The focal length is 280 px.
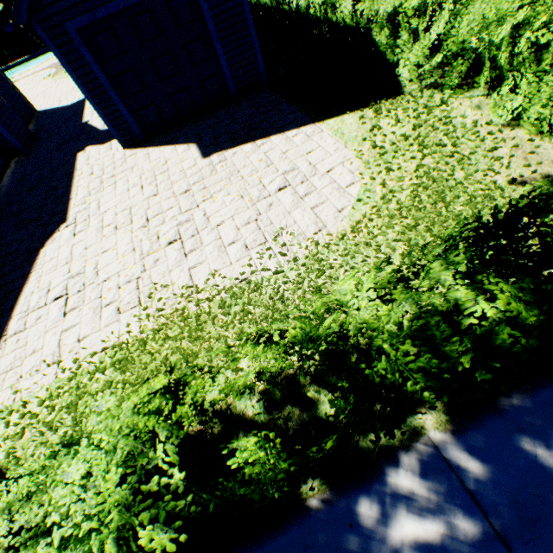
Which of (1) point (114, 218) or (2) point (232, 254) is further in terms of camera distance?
(1) point (114, 218)

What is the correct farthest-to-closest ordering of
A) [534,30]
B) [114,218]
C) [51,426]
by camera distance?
1. [114,218]
2. [534,30]
3. [51,426]

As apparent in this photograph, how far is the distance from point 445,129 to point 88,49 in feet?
29.2

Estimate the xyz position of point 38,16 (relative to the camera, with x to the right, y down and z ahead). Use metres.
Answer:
(-5.57, -6.07, 6.46)

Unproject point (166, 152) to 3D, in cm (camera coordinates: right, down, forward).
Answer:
(-323, -364, 812)

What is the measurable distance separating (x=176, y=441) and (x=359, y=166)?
17.9 feet

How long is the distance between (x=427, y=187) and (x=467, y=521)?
172 inches

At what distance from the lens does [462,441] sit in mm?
2652

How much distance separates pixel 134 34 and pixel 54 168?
5.30 meters

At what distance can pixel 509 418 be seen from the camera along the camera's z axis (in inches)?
105

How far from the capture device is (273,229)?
512 cm

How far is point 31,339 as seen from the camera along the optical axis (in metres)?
5.05

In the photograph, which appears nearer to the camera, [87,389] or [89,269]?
[87,389]

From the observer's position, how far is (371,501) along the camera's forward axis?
2568mm

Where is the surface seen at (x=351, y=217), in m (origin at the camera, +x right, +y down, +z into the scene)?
(1.30, -1.03, 4.81)

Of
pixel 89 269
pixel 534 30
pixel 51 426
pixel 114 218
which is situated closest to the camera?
pixel 51 426

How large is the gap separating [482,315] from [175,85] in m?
9.90

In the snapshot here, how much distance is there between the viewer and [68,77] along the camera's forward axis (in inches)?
725

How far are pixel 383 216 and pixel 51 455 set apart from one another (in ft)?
16.3

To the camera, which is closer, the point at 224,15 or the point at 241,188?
the point at 241,188

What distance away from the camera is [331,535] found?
2.51 meters

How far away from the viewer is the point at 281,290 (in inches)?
168

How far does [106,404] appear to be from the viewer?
2.38 m
